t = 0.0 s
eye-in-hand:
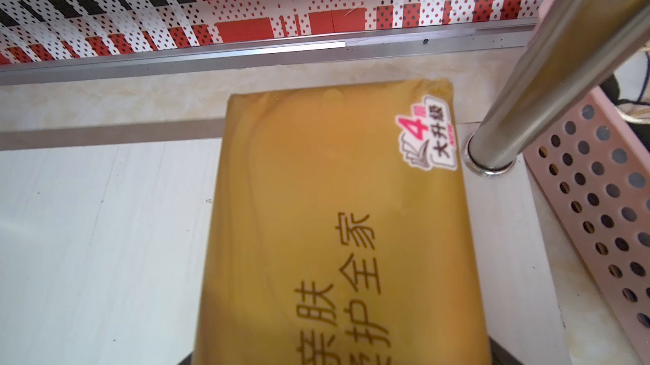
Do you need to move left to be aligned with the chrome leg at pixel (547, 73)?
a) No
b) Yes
a
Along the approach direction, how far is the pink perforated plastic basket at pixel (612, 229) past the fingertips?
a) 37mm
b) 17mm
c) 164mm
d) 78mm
d
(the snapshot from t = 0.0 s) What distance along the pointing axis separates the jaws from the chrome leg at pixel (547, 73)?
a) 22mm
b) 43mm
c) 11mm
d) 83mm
b
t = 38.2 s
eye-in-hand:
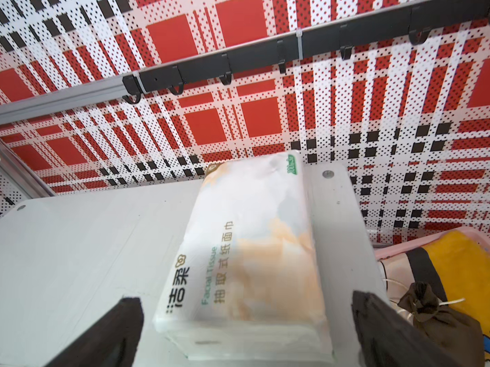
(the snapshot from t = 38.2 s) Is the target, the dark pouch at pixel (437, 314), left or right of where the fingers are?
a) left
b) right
b
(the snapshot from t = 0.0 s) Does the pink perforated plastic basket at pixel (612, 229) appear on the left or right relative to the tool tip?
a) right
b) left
a
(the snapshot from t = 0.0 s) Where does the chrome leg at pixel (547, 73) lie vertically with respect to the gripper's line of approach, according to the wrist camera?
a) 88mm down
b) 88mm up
b
